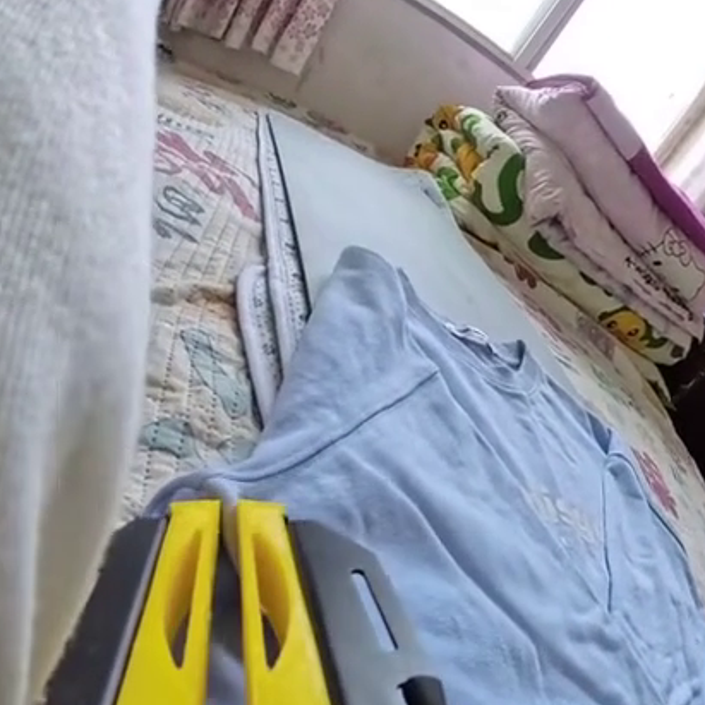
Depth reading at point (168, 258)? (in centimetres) Around 41.3cm
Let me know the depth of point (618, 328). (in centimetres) Around 158.8cm
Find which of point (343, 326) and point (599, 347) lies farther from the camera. Point (599, 347)
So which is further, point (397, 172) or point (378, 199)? Point (397, 172)
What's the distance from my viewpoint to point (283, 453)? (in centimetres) Around 24.8cm
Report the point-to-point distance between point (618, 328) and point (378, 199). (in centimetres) Around 105.1cm
